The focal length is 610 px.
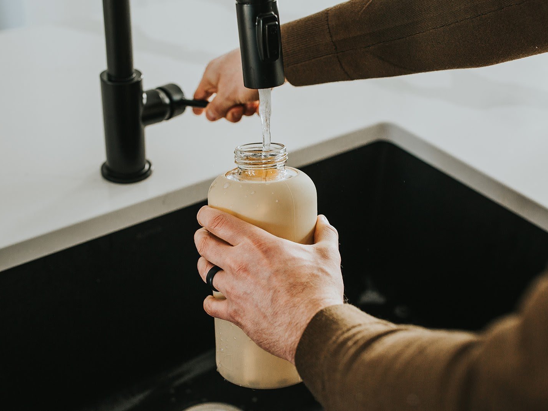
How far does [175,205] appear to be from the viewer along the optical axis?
758 mm

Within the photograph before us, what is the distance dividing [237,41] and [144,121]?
21.2 inches

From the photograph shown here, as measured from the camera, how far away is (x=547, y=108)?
1.05 meters

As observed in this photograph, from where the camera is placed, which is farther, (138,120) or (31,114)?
(31,114)

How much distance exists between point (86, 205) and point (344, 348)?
42cm

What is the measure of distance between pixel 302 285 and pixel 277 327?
4cm

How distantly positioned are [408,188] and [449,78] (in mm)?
350

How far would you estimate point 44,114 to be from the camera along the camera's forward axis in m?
0.94

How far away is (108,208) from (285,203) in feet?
0.87

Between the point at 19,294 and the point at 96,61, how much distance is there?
61cm

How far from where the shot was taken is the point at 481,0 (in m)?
0.68

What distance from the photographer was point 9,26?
2553 millimetres

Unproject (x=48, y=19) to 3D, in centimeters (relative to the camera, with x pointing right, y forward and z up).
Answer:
(-93, 253, 77)

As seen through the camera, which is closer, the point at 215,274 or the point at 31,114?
the point at 215,274

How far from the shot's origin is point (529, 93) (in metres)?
1.11

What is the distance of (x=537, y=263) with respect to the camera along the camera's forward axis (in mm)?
771

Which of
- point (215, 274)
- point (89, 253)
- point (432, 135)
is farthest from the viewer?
point (432, 135)

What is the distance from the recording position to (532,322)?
30cm

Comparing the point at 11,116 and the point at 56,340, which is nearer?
the point at 56,340

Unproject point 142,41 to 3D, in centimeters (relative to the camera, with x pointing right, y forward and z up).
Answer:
(-26, 123, 33)

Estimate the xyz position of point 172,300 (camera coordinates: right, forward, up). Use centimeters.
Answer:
(-13, 81, -13)

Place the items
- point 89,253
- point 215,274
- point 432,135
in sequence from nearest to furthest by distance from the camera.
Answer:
1. point 215,274
2. point 89,253
3. point 432,135

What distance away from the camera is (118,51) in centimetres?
69
